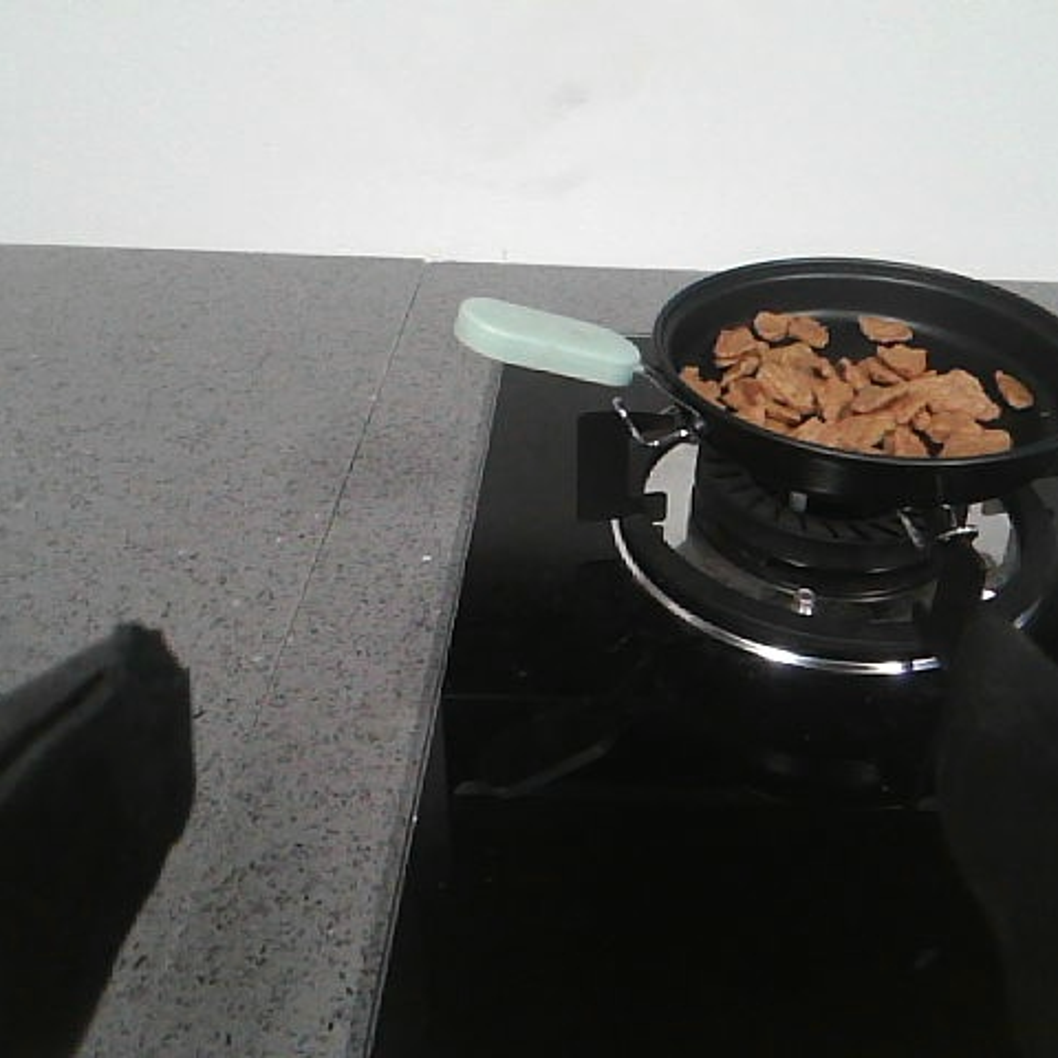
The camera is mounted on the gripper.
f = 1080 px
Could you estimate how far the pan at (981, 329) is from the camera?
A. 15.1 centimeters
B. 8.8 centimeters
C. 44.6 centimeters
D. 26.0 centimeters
C
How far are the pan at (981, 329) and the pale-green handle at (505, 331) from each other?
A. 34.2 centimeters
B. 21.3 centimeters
B
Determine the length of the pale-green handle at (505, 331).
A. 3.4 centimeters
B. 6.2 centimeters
B
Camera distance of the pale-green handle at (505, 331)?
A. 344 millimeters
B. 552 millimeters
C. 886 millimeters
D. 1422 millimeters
A
